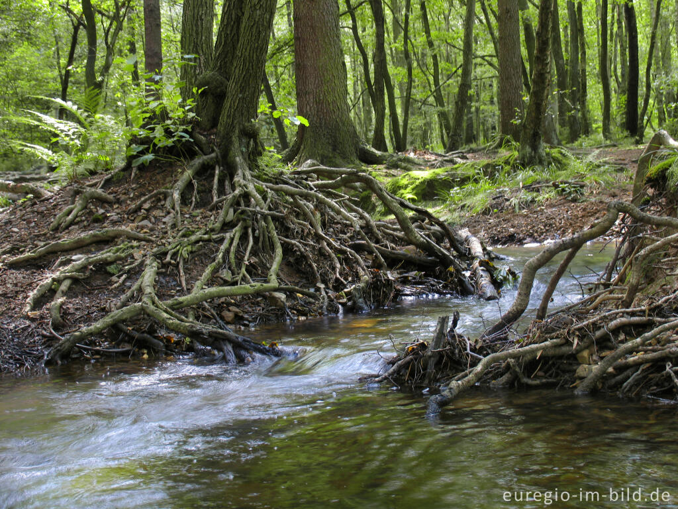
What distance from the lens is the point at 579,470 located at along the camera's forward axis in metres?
2.29

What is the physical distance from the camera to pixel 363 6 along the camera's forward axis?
22.3m

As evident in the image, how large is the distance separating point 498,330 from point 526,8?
1663 cm

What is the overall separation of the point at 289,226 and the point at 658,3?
18.1m

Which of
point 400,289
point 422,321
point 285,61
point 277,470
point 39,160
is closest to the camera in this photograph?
point 277,470

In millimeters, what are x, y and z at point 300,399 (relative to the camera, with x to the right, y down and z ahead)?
(-267, 998, 3672)

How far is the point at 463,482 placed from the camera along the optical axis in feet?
7.48

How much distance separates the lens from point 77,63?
21.1 metres

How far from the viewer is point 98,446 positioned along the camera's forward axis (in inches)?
119

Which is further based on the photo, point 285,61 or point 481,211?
point 285,61

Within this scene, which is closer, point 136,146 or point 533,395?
point 533,395

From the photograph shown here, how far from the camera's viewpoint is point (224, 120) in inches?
279

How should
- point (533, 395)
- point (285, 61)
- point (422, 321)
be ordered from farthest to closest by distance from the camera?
point (285, 61) → point (422, 321) → point (533, 395)

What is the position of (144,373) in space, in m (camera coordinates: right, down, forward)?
(-1.59, 0.97, 4.34)

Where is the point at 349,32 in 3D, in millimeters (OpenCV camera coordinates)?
(574, -12382, 29750)

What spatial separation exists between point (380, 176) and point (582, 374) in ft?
30.2

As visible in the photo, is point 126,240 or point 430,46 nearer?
point 126,240

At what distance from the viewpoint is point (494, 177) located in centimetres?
1330

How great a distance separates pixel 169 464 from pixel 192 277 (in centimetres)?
341

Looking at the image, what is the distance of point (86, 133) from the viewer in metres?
7.51

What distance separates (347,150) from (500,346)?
28.3 ft

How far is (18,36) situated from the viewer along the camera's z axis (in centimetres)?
2156

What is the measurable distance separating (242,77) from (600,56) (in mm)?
17161
